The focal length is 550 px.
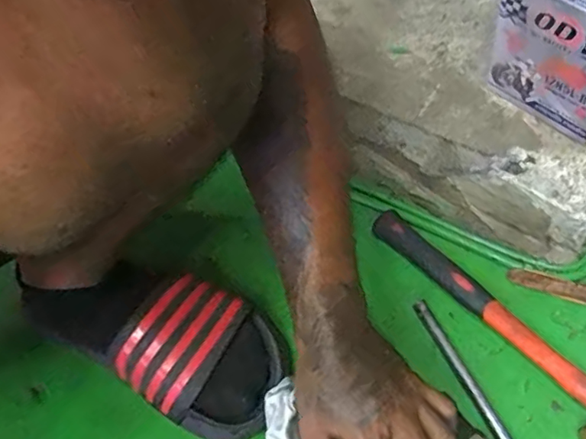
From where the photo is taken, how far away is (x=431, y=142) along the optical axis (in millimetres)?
540

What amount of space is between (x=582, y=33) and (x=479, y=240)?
236 millimetres

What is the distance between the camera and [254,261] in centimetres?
61.1

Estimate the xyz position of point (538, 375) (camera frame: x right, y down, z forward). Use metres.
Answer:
(0.228, 0.146, 0.471)

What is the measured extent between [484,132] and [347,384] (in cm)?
28.5

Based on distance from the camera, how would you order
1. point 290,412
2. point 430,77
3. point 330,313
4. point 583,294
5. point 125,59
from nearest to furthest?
point 125,59 → point 330,313 → point 290,412 → point 583,294 → point 430,77

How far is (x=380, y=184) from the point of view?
62.9 cm

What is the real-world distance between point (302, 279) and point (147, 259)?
0.670ft

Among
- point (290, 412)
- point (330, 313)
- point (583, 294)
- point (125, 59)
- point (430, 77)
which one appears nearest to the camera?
point (125, 59)

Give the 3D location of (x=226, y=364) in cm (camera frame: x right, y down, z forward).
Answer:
(-5.3, 12.7, 49.7)

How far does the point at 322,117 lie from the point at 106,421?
1.115ft

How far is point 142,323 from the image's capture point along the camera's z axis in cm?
50.3

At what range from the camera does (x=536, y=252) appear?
0.548 m

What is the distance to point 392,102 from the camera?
56.5 cm

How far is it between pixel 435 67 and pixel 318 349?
35.3cm

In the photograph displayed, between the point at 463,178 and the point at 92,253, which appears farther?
the point at 463,178

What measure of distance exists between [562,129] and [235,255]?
1.197 feet

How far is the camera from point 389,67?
59.8 cm

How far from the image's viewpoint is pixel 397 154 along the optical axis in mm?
584

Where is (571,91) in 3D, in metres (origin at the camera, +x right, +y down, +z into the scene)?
(0.254, -0.118, 0.459)

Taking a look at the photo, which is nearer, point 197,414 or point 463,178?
point 197,414

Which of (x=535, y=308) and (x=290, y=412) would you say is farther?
(x=535, y=308)

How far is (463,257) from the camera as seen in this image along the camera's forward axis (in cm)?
56.2
